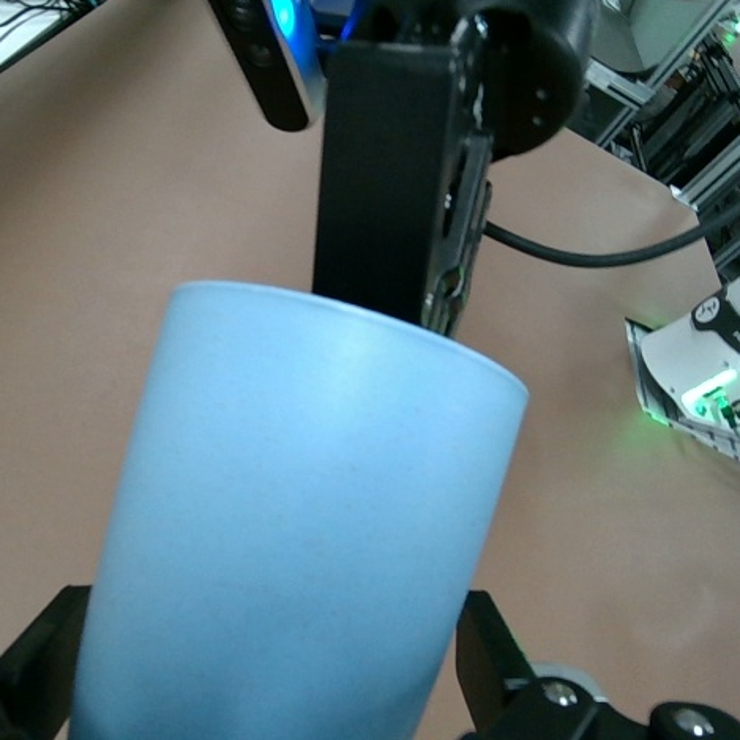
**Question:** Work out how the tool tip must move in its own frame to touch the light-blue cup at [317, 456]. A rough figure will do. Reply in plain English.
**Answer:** The move is 11 mm right, 51 mm up and 52 mm back.

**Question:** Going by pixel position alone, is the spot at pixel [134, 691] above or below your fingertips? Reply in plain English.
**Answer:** The spot at pixel [134, 691] appears below the fingertips in the shot.

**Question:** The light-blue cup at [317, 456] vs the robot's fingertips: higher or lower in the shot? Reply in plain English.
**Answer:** The light-blue cup at [317, 456] is higher in the shot.

